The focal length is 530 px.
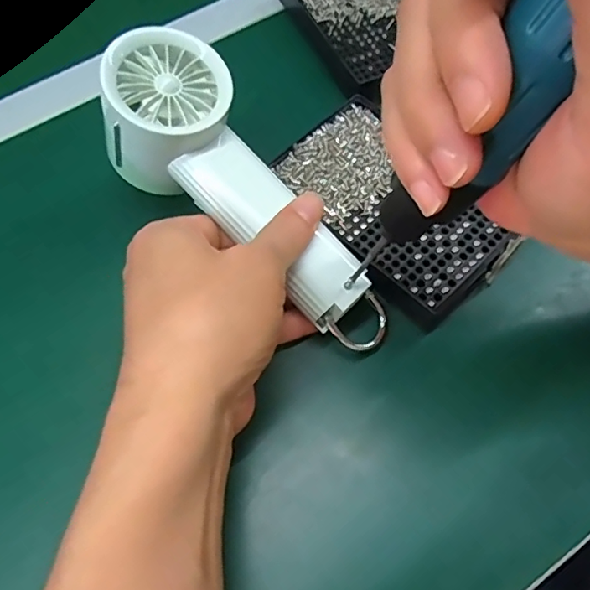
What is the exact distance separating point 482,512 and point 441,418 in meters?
0.05

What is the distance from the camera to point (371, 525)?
10.04 inches

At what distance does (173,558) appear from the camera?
17.9 cm

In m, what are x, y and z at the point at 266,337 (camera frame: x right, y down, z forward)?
(-0.011, 0.017, 0.209)

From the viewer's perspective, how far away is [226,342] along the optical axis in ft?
0.65

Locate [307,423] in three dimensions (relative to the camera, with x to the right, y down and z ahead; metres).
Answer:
(0.007, 0.066, 0.272)

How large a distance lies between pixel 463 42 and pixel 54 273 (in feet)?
1.02

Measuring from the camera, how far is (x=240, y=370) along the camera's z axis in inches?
7.93

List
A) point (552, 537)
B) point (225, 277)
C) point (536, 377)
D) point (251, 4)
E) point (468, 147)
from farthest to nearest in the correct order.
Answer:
point (251, 4)
point (536, 377)
point (552, 537)
point (225, 277)
point (468, 147)

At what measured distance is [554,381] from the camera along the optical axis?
27.0 centimetres

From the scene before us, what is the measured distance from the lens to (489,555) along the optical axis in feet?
0.81

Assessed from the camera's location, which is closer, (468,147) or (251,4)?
(468,147)

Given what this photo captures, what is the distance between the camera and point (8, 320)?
333mm

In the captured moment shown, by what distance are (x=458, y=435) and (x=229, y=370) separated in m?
0.14

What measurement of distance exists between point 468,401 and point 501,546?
7.0cm

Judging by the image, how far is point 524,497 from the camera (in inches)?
10.09

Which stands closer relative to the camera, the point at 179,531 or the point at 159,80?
the point at 179,531

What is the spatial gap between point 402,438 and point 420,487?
0.081 ft

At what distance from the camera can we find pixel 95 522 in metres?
0.17

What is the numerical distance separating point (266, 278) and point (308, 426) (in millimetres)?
97

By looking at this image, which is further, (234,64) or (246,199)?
(234,64)

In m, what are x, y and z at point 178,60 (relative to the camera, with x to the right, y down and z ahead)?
(-0.060, -0.122, 0.273)

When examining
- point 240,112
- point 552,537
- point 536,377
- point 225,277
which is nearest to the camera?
point 225,277
